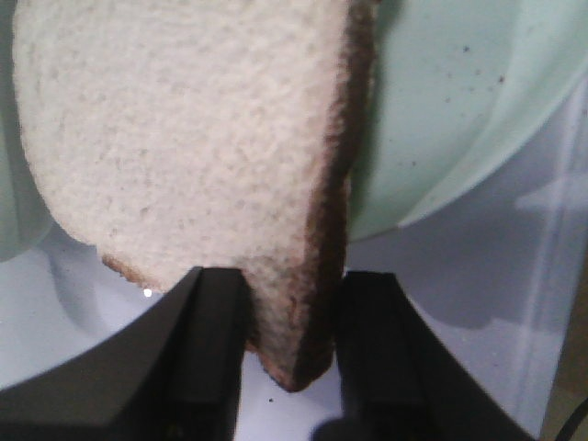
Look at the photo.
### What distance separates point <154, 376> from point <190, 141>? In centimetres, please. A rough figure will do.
7

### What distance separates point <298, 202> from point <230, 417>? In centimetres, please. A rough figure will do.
4

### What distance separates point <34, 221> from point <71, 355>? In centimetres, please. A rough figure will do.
13

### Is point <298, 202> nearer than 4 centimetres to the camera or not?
No

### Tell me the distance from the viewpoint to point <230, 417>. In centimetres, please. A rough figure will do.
8

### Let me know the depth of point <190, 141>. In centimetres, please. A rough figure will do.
12

